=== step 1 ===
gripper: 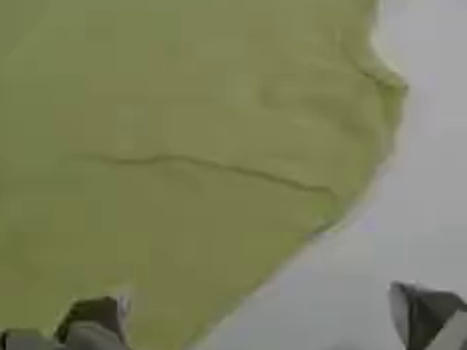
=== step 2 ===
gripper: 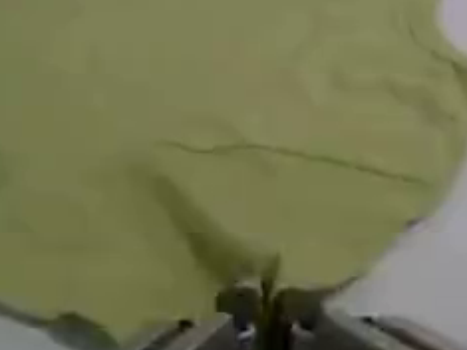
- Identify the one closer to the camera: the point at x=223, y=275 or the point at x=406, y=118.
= point at x=223, y=275
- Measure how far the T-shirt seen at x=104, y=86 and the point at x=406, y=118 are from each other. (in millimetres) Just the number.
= 149
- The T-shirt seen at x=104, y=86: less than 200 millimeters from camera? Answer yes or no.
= No
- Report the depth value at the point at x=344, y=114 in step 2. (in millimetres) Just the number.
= 319
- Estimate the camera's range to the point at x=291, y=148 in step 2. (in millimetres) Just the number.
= 295
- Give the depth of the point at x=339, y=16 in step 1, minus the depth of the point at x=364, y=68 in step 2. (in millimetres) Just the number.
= 105
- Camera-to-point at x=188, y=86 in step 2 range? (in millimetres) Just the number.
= 333
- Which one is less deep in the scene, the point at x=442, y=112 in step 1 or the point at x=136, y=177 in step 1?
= point at x=136, y=177 in step 1
